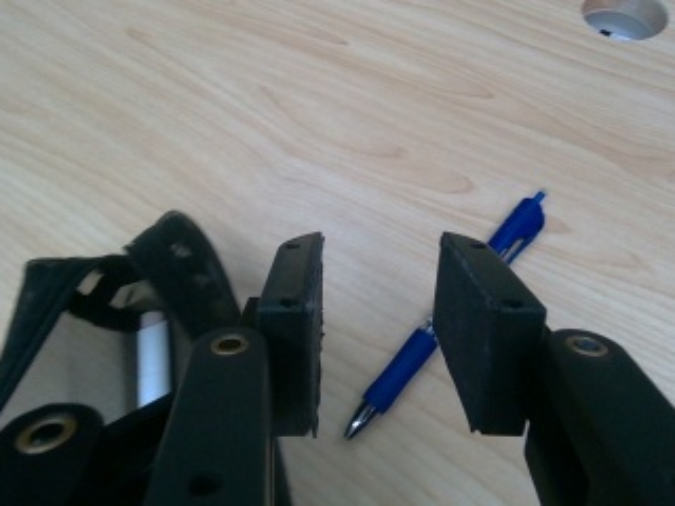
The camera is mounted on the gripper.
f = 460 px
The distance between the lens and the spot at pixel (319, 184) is 24.5 centimeters.
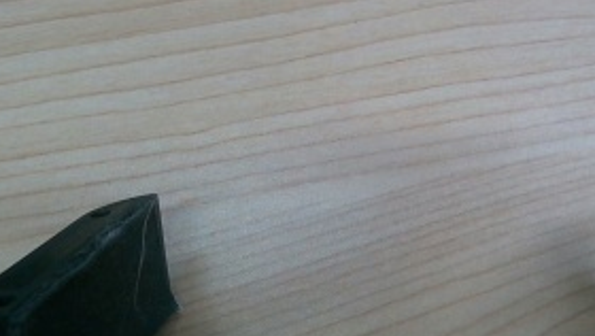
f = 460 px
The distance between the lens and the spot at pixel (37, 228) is 10.7 centimeters.
